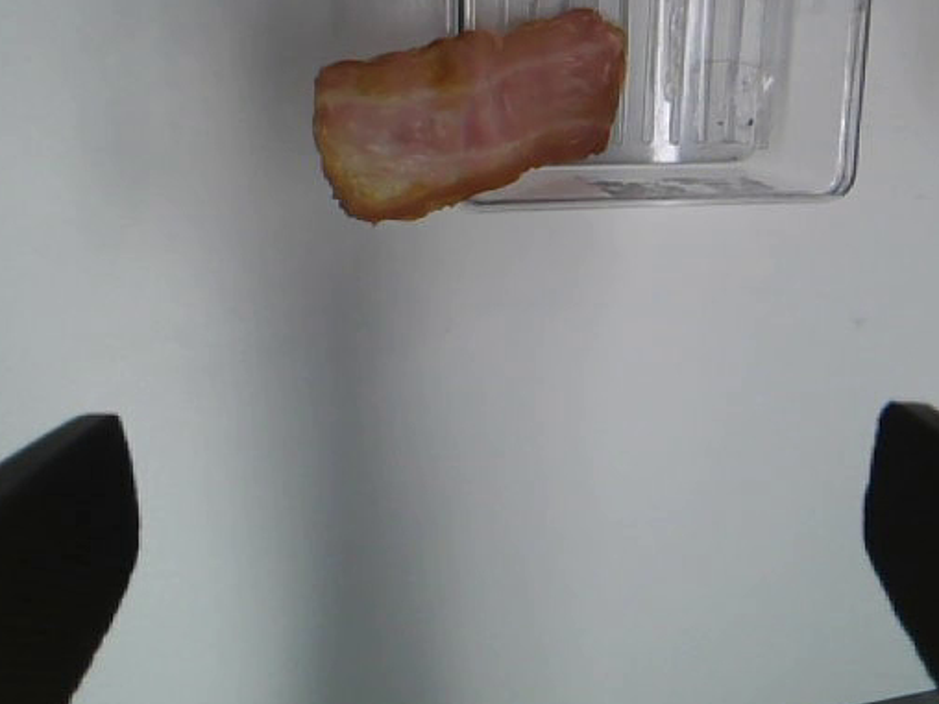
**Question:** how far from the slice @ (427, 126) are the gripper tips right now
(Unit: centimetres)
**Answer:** Approx. 13.3 cm

